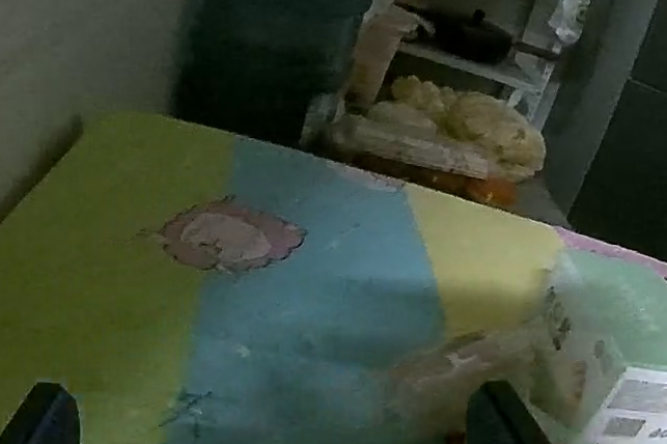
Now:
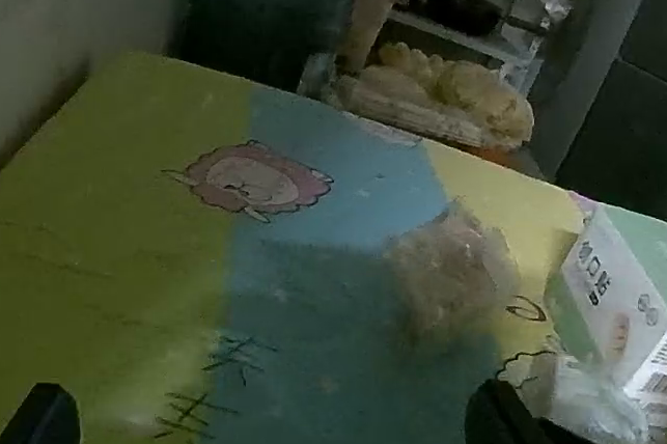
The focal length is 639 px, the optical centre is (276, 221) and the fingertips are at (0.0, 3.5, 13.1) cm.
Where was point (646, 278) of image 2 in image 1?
[603, 324]
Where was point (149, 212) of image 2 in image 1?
[123, 273]
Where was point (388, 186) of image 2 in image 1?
[363, 235]
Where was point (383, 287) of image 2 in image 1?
[345, 339]
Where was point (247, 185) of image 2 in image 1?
[220, 241]
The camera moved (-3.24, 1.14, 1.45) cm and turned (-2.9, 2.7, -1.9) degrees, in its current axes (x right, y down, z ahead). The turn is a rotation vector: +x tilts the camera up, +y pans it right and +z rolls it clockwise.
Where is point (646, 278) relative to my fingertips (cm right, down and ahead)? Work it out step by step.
Same point in image 1: (603, 324)
Lens distortion: too large to triangulate
Depth by eye ≈ 24.5 cm
Right of the camera ≈ 16.2 cm
Down from the camera ≈ 2.5 cm
Offset = (right, down, depth) − fingertips = (16.2, 2.5, 24.5) − (0.0, 3.5, 13.1) = (16.2, -1.0, 11.4) cm
Would closing now pinch that exact spot? no
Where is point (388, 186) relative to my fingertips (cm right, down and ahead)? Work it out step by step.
Same point in image 1: (363, 235)
Lens distortion: small
Without the rotation = (363, 235) rotated by (2.9, -2.7, 1.9) degrees = (333, 205)
Shift in x = 333 − 388 = -55 px
Pixels from centre = 333 − 276 = 57 px
Depth = (focal length × move right − pixels from centre × move ahead) / shift = (639 × (-3.24) − 57 × 1.45) / (-55) = (-2070.36 − 82.65) / (-55) = -2153.01 / (-55) = 39.1 cm
Right of the camera = (x − centre x) × depth / focal length = (388 − 276) × 39.1 / 639 = 6.9 cm
Down from the camera = (y − centre y) × depth / focal length = (186 − 221) × 39.1 / 639 = -2.1 cm
Offset = (right, down, depth) − fingertips = (6.9, -2.1, 39.1) − (0.0, 3.5, 13.1) = (6.9, -5.6, 26.0) cm
Would closing now pinch that exact spot? no
